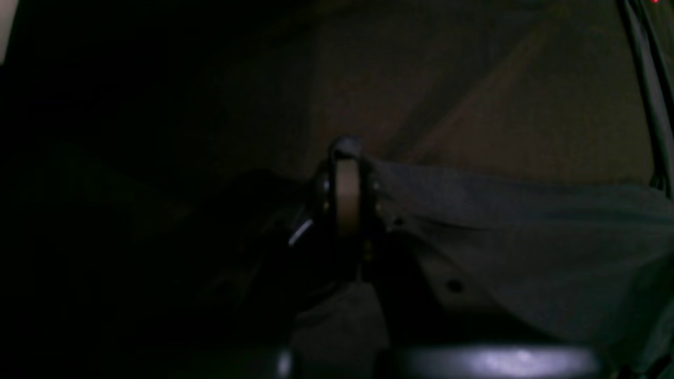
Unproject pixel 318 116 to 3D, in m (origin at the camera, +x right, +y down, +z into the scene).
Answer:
(-0.018, -0.055, 0.206)

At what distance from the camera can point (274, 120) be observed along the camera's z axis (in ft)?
0.65

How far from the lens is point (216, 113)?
0.614ft

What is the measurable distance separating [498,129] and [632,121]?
190 millimetres

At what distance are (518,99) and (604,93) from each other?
0.390 feet

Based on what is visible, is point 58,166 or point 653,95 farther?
point 653,95

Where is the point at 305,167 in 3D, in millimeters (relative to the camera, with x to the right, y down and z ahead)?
(-26, -18, 204)

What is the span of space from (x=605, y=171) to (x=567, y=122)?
68mm

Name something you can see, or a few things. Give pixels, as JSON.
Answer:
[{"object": "T-shirt", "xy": [526, 237]}]

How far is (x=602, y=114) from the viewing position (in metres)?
0.29

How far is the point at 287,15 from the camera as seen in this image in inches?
7.80

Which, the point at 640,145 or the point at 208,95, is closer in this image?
the point at 208,95

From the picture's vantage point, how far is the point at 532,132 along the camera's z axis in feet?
0.87

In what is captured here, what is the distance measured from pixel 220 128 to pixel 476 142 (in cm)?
20.4

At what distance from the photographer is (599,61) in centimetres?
29.0

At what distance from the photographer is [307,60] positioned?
0.20 metres

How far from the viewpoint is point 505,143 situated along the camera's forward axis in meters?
0.26

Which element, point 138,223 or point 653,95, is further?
point 653,95
